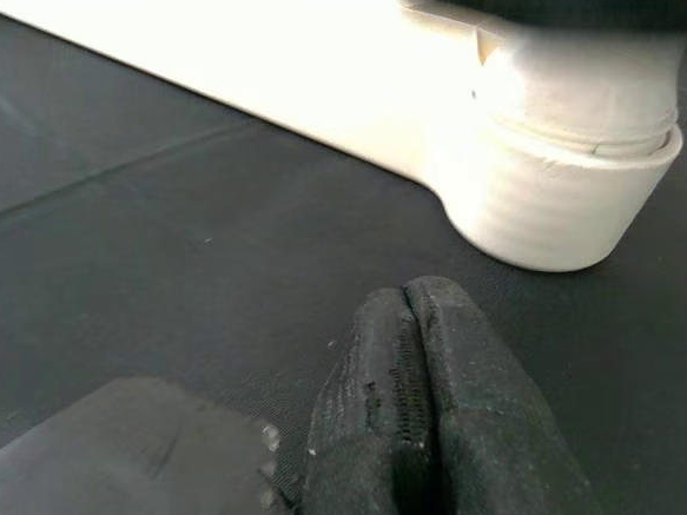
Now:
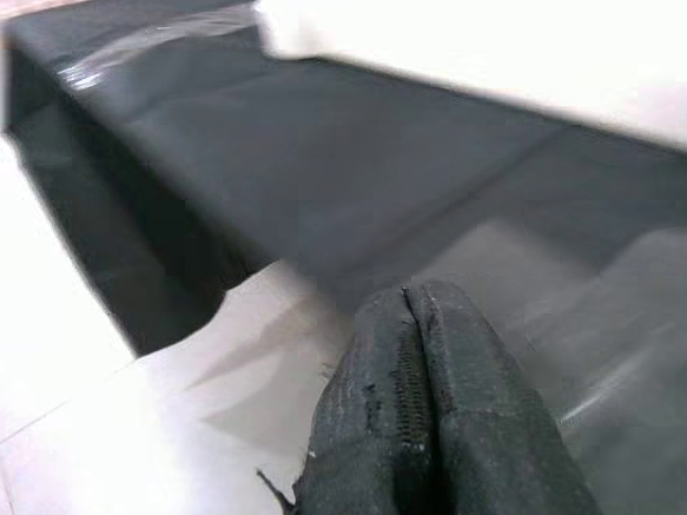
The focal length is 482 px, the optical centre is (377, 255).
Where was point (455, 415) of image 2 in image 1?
on the gripper
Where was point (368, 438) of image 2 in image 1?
on the gripper
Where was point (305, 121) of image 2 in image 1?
out of view
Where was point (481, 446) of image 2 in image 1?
on the gripper
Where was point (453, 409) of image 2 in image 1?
on the gripper
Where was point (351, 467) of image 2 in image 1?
on the gripper
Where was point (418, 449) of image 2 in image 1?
on the gripper
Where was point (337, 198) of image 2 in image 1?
out of view
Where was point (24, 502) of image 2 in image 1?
out of view
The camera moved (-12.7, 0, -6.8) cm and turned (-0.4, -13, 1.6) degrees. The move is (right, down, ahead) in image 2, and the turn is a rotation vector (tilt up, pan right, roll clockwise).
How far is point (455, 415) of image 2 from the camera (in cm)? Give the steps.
Same point in image 1: it moves with the camera, so can't triangulate
Estimated depth ≈ 6.2 cm
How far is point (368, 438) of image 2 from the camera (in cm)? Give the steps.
Same point in image 1: it moves with the camera, so can't triangulate
Estimated depth ≈ 5.9 cm
